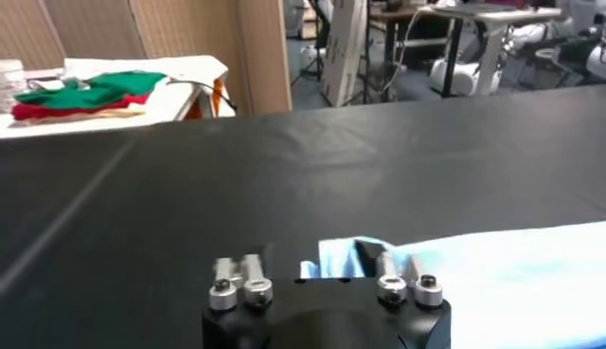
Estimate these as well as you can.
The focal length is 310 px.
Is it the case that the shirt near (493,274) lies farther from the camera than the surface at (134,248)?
No
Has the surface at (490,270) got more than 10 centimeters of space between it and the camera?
Yes
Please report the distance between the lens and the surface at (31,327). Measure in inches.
9.0 inches
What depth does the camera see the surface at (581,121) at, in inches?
17.5 inches
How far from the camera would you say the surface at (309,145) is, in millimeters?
433 millimeters
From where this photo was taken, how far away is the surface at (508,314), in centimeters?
23.3 centimeters
